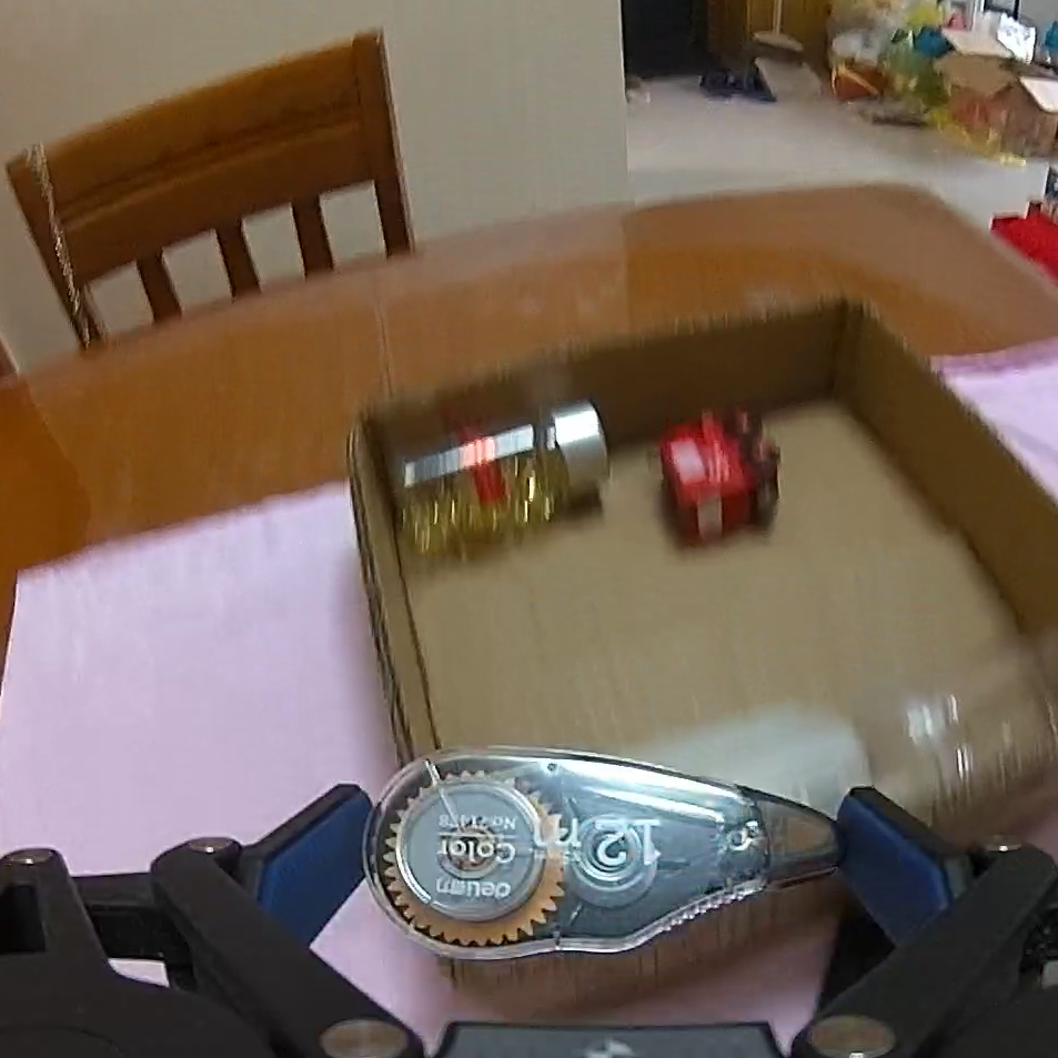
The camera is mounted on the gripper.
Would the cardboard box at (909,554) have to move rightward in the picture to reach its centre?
No

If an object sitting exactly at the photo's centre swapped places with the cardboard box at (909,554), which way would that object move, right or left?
Right

